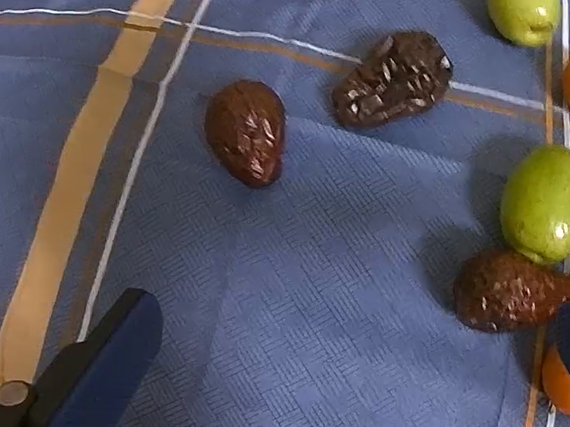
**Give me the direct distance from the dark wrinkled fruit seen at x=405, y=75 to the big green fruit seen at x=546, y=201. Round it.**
~3 inches

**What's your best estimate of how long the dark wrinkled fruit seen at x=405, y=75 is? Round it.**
~2 inches

